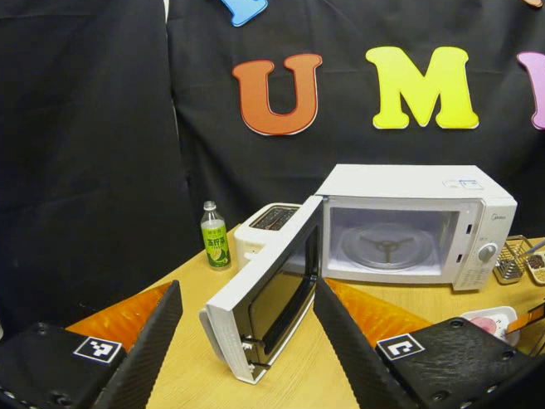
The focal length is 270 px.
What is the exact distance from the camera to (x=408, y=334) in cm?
8.0

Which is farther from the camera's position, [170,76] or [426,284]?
[170,76]

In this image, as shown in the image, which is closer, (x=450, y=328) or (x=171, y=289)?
(x=450, y=328)

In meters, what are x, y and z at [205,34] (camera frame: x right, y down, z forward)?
(-0.234, -0.682, 0.736)

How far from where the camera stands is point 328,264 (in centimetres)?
57.8

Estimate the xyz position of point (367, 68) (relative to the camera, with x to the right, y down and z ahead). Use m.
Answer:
(0.297, -0.454, 0.664)

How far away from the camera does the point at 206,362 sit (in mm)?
378

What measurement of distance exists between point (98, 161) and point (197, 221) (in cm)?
47.4

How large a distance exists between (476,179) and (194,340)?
0.68 m

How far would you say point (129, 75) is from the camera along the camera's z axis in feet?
2.30

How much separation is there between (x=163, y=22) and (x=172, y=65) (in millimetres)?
214

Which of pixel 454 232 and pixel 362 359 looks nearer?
pixel 362 359

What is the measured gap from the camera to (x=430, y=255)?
21.01 inches

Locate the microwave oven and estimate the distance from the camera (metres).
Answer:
(415, 226), 0.632 metres

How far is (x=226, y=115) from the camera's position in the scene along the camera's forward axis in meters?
0.83

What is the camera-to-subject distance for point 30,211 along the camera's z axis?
587mm

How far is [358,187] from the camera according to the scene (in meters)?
0.51

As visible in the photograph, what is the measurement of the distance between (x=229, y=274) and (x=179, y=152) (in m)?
0.55
